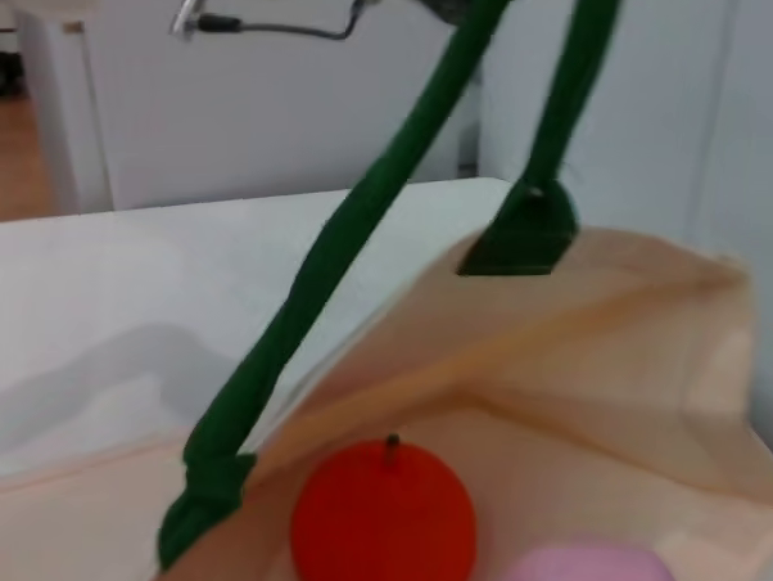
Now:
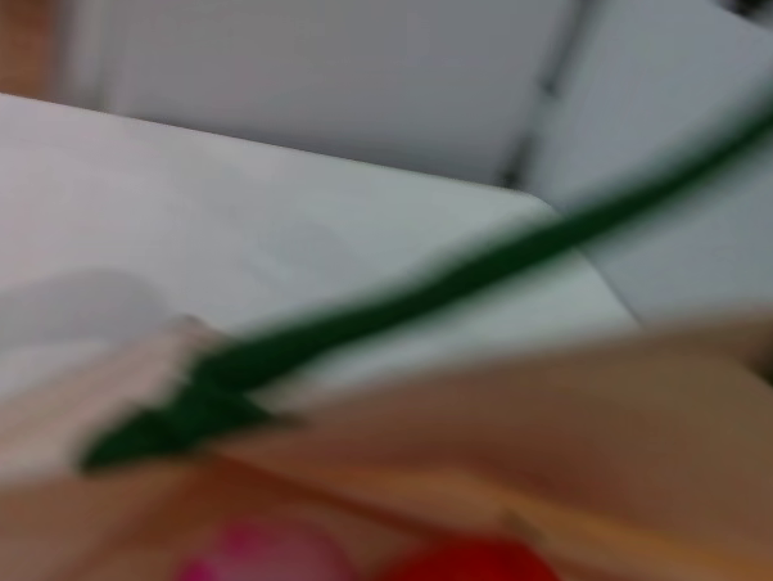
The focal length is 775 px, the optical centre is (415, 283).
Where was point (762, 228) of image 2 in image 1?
[702, 171]
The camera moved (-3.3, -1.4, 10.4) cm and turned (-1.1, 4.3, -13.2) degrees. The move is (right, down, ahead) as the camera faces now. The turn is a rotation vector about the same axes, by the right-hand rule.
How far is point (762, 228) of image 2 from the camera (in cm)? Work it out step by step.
Same point in image 1: (702, 171)
Lens distortion: small
With the camera's turn undone = (702, 171) rotated by (1.1, -4.3, 13.2) degrees = (658, 219)
Shift in x = 658 - 762 = -104 px
Pixels from centre = 658 - 415 = 243 px
Depth = (focal length * move right - pixels from centre * move ahead) / shift = (775 * (-3.3) - 243 * 10.4) / (-104) = (-2557.5 - 2527.2) / (-104) = -5084.7 / (-104) = 48.9 cm
